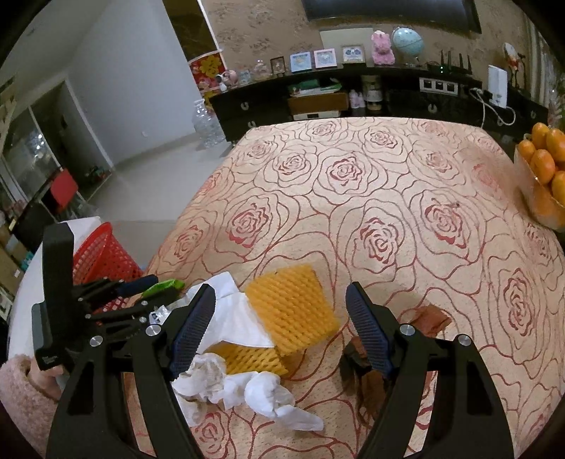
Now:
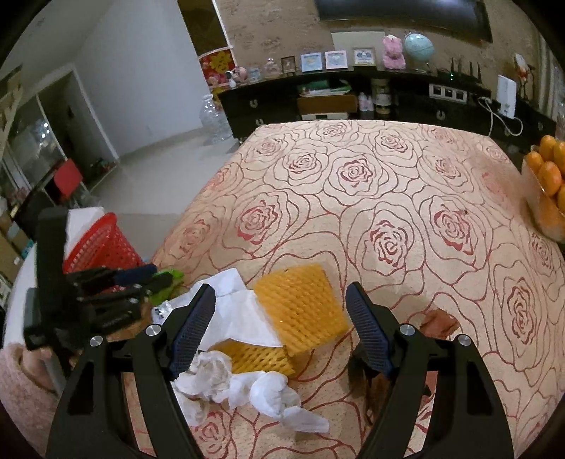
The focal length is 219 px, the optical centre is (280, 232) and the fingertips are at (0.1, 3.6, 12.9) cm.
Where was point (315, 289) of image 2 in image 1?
[305, 290]
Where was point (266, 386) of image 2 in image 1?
[259, 386]
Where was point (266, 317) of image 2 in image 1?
[257, 319]
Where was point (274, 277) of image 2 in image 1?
[265, 279]
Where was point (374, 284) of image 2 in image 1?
[365, 282]
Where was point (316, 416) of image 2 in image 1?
[310, 414]
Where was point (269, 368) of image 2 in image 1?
[262, 368]
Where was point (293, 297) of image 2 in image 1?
[283, 299]
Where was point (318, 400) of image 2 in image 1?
[312, 399]
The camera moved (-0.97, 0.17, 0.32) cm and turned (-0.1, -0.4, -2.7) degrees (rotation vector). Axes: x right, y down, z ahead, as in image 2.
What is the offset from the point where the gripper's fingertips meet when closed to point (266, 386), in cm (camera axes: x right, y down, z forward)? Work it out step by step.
Match in image 1: (259, 386)
Lens distortion: too large to triangulate
Depth by eye ≈ 12.3 cm
Right of the camera ≈ -1.0 cm
Down from the camera ≈ 10.7 cm
Offset = (right, down, depth) - fingertips = (-1.0, 10.7, 12.3) - (0.1, 3.6, 12.9) = (-1.1, 7.1, -0.6) cm
Between the fingers? no
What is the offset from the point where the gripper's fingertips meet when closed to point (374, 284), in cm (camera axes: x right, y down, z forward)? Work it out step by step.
Match in image 1: (365, 282)
Lens distortion: too large to triangulate
Depth by eye ≈ 19.1 cm
Right of the camera ≈ 9.0 cm
Down from the camera ≈ 4.9 cm
Offset = (right, down, depth) - fingertips = (9.0, 4.9, 19.1) - (0.1, 3.6, 12.9) = (8.9, 1.3, 6.2) cm
Between the fingers? no
